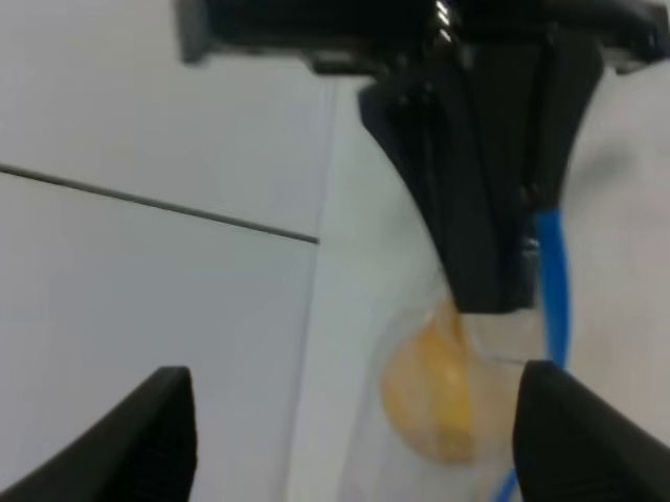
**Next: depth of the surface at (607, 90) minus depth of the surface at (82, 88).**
About -18.0 centimeters

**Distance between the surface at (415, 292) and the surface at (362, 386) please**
About 9.1 centimeters

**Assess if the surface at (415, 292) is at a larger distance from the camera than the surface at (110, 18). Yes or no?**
No

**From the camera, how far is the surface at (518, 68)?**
About 17.9 centimeters

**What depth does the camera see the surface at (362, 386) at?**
About 50.4 centimeters

